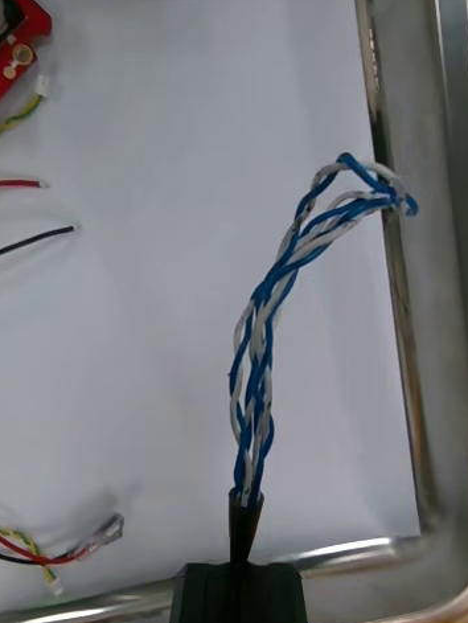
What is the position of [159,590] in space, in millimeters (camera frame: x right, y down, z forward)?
(-31, 117, 214)

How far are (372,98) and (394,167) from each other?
0.025 m

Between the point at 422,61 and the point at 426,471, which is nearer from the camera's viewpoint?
the point at 422,61

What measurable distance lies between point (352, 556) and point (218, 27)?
207 millimetres

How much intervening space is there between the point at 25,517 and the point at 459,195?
0.198 meters

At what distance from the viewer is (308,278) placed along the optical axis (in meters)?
0.192

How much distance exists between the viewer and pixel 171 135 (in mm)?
180

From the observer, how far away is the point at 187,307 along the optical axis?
7.56 inches

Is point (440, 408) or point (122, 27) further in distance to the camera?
point (440, 408)

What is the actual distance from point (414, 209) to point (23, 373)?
0.150m

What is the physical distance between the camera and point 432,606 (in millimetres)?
191

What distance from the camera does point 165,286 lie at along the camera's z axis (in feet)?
0.624

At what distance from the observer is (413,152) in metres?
0.172

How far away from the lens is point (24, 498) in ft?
0.670

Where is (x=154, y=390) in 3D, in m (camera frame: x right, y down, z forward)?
(-0.030, 0.030, 0.198)

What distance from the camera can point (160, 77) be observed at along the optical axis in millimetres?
176

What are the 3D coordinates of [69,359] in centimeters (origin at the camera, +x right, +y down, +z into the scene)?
(-6.1, 1.8, 19.4)

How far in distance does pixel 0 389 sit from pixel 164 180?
9.9 centimetres

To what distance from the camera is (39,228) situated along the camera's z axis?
0.603ft

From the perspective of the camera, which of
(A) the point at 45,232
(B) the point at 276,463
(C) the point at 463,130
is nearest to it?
(C) the point at 463,130

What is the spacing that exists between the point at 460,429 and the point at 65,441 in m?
0.147

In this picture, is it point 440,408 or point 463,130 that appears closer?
point 463,130

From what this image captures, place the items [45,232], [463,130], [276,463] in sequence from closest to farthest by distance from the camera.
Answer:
[463,130] < [45,232] < [276,463]
